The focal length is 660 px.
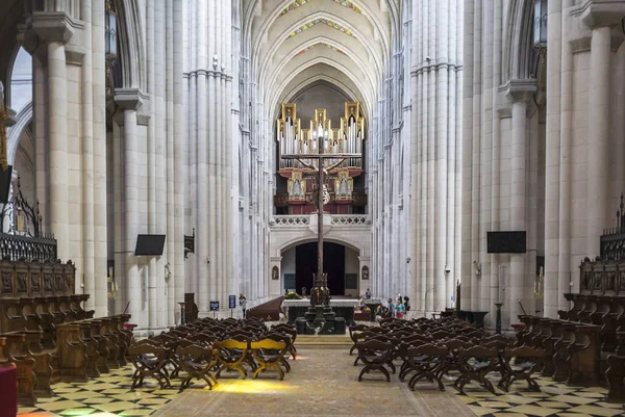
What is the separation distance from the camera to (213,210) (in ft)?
86.6

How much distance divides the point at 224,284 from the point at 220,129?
248 inches

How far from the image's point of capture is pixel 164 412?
808 cm

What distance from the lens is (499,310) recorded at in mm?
16297

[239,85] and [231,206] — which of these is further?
[239,85]

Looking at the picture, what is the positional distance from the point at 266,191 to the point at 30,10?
36418mm

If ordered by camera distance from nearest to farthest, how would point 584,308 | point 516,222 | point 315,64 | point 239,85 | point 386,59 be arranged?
point 584,308
point 516,222
point 239,85
point 386,59
point 315,64

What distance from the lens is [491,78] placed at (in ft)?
60.2

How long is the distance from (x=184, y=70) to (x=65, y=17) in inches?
570

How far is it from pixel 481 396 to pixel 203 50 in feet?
68.1

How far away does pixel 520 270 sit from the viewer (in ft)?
54.8

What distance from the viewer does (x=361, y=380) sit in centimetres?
1110

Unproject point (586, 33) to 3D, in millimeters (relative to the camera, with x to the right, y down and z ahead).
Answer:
(4988, -3180, 12008)

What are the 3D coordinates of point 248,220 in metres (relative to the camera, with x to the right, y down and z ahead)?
(-3.69, 0.72, 38.06)

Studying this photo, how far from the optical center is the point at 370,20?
136ft

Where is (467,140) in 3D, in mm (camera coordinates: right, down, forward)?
(4572, -2001, 19531)

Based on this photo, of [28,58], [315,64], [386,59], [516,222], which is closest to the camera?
[516,222]

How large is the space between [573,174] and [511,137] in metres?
5.46

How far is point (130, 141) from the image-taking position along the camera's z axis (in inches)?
682

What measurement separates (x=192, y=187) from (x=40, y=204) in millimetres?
13514

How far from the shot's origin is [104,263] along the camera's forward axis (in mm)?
13461

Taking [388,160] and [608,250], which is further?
[388,160]
